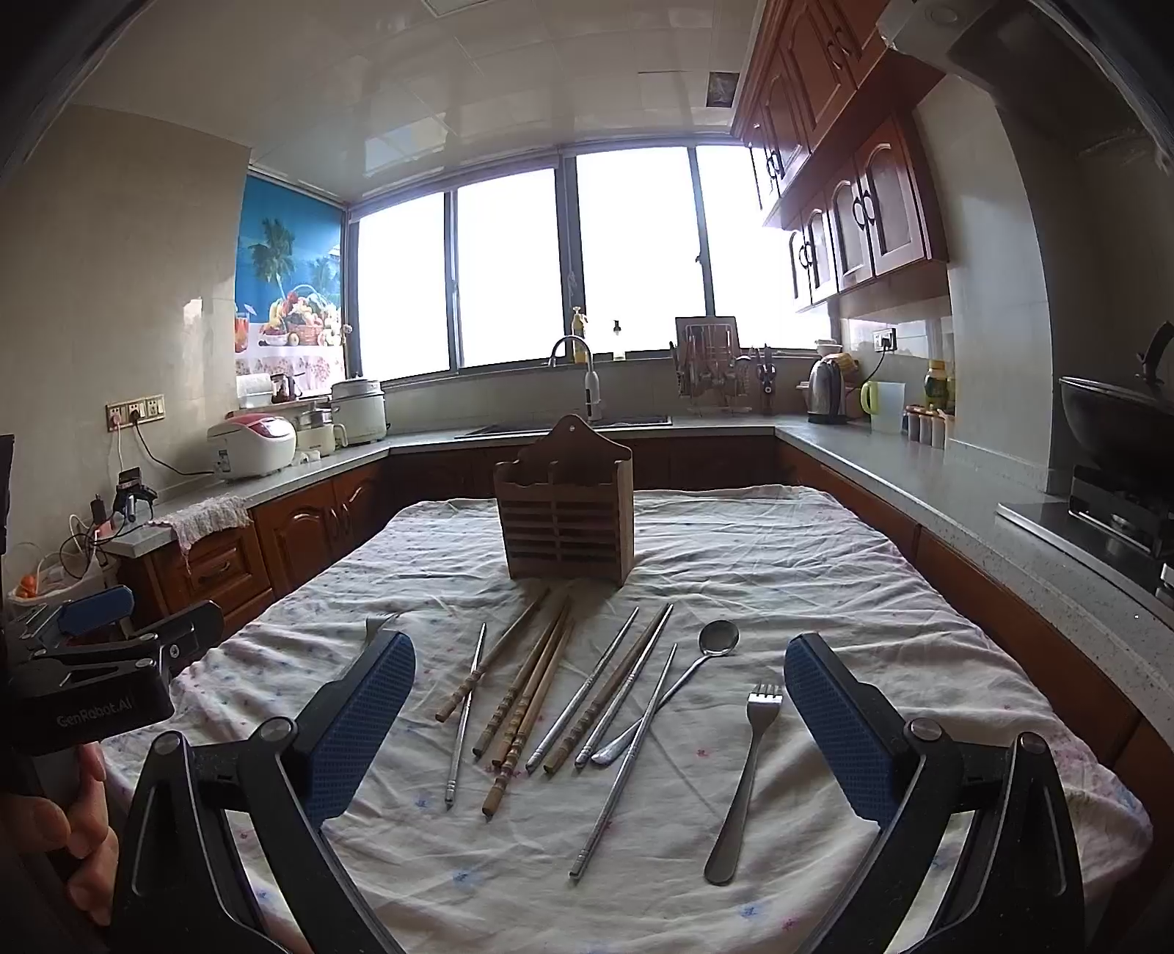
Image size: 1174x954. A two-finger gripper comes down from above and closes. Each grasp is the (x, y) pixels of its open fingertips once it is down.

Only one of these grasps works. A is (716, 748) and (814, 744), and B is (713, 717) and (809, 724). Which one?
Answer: B

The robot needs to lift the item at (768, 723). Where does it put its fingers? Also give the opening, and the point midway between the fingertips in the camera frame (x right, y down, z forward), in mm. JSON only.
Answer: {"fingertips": [[730, 720], [793, 724]], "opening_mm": 44, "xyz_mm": [111, 146, 263]}

